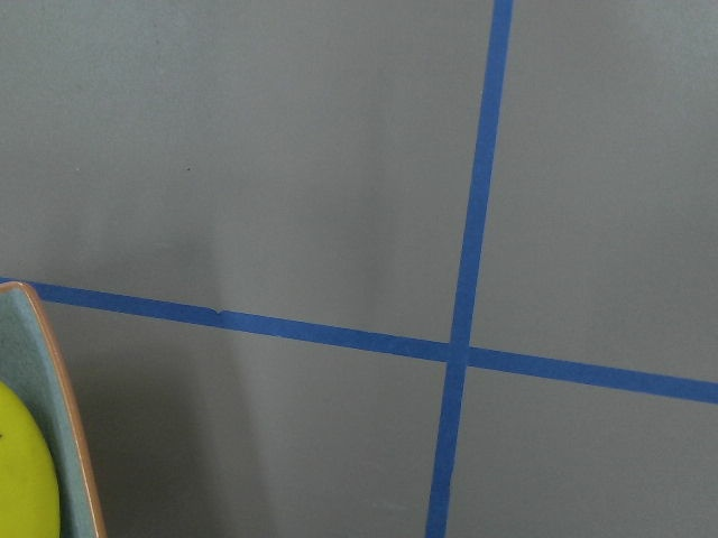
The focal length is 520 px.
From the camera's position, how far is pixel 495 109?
0.915ft

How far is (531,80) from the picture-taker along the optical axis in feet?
0.909

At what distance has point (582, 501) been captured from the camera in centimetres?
25.8

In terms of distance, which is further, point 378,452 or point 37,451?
point 378,452

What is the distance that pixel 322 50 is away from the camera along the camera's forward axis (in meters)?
0.295

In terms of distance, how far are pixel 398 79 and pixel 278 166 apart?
3.24 inches

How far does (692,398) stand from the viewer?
255mm

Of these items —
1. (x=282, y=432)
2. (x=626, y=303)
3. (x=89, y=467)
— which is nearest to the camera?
(x=89, y=467)

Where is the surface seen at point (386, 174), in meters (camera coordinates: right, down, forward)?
(0.015, -0.053, 0.285)

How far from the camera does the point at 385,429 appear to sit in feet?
0.900

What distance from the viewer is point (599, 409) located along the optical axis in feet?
0.853

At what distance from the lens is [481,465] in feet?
0.873

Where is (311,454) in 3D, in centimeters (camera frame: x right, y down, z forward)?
(-2.6, 9.8, 27.9)

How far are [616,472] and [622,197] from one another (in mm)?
138

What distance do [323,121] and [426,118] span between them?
0.057 meters

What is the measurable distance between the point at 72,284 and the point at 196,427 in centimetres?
11.3

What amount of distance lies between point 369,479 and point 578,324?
0.134m

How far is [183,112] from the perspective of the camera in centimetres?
30.5

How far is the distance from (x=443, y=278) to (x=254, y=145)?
0.131 metres

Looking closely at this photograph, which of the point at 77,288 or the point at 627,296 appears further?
the point at 77,288

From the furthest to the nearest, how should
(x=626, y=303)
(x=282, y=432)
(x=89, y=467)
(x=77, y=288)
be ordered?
1. (x=77, y=288)
2. (x=282, y=432)
3. (x=626, y=303)
4. (x=89, y=467)

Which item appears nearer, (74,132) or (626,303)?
(626,303)

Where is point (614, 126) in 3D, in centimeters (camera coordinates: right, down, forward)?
(13.2, -7.5, 26.9)
